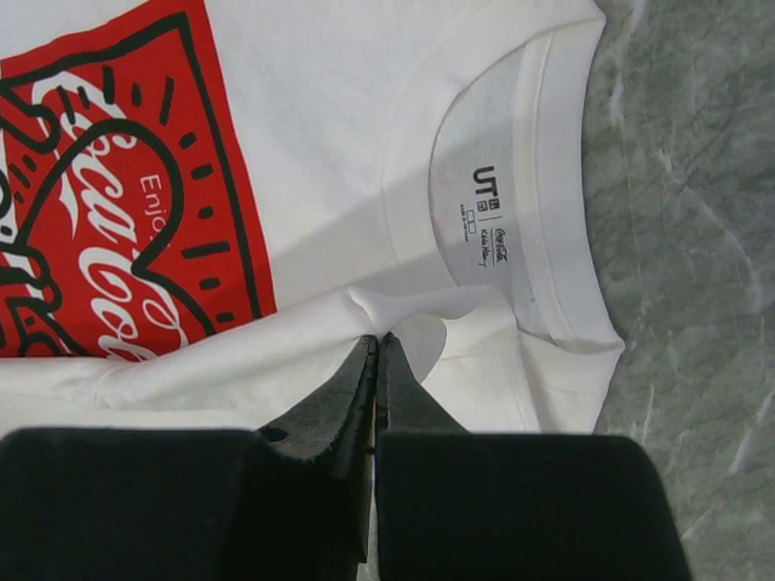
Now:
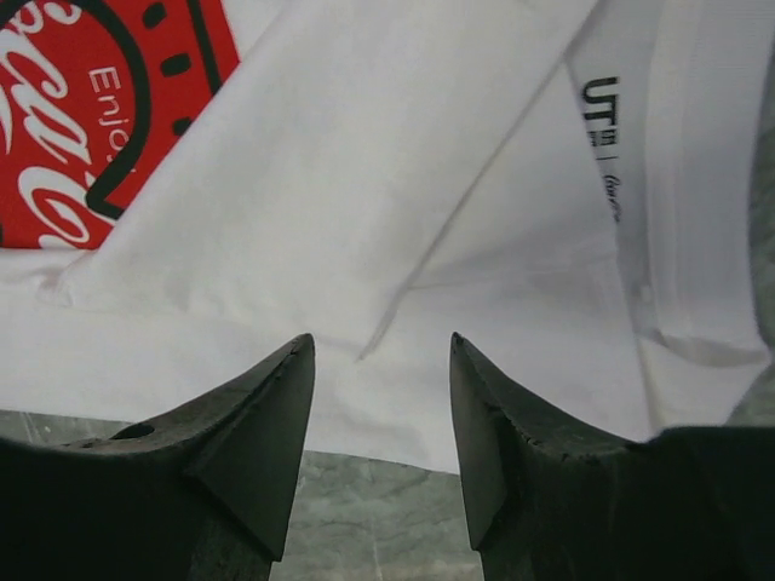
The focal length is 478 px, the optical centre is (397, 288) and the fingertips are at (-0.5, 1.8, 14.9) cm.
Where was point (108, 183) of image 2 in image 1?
[149, 255]
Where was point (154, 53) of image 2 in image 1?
[187, 164]
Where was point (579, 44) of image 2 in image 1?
[467, 147]
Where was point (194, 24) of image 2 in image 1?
[215, 145]
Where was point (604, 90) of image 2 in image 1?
[487, 174]
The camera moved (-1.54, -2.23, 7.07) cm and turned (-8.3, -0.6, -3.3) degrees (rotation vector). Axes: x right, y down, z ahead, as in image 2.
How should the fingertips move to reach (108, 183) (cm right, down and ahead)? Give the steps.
Match in image 1: (149, 255)
Lens distortion: small
With the camera's turn undone = (149, 255) rotated by (8.3, 0.6, 3.3) degrees = (154, 170)
Disparity in x = 154 - 108 = 46 px
Pixels from centre = 154 - 397 = -243 px
Depth = (focal length * move right - pixels from centre * move ahead) / disparity = (478 * (-1.54) - (-243) * 7.07) / 46 = (-736.12 - (-1718.01)) / 46 = 981.89 / 46 = 21.3 cm
Right of the camera ~ -13.0 cm
Down from the camera ~ -4.7 cm
Offset = (right, down, depth) - fingertips = (-13.0, -4.7, 21.3) - (-0.5, 1.8, 14.9) = (-12.5, -6.5, 6.4) cm
Would closing now pinch that exact spot? no
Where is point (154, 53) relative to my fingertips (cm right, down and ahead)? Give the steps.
Match in image 1: (187, 164)
Lens distortion: small
With the camera's turn undone = (187, 164) rotated by (8.3, 0.6, 3.3) degrees = (192, 75)
Disparity in x = 192 - 154 = 38 px
Pixels from centre = 192 - 397 = -205 px
Depth = (focal length * move right - pixels from centre * move ahead) / disparity = (478 * (-1.54) - (-205) * 7.07) / 38 = (-736.12 - (-1449.35)) / 38 = 713.23 / 38 = 18.8 cm
Right of the camera ~ -9.7 cm
Down from the camera ~ -9.3 cm
Offset = (right, down, depth) - fingertips = (-9.7, -9.3, 18.8) - (-0.5, 1.8, 14.9) = (-9.2, -11.1, 3.9) cm
Would closing now pinch that exact spot? no
